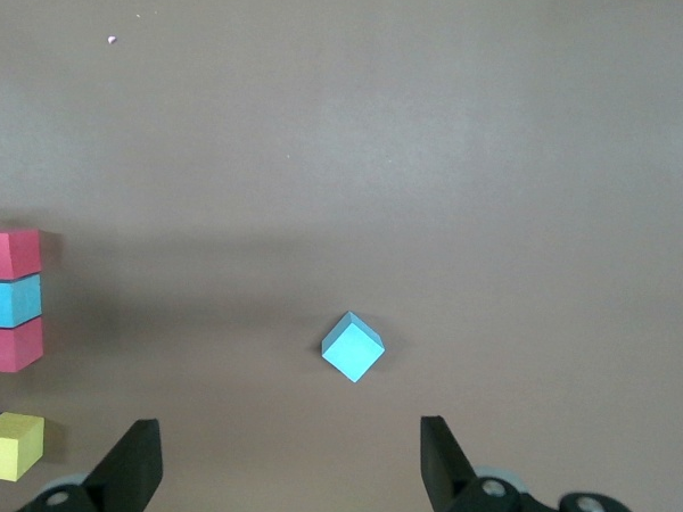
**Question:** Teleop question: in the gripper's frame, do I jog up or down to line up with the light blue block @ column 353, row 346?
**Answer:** down

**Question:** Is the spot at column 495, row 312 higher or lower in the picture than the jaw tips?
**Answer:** higher

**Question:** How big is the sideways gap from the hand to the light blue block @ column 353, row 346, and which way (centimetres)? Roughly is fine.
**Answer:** right: 6

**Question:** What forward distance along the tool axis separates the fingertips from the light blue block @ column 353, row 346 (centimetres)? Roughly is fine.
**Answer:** 40

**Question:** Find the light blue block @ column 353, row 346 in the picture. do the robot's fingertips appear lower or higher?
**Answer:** lower

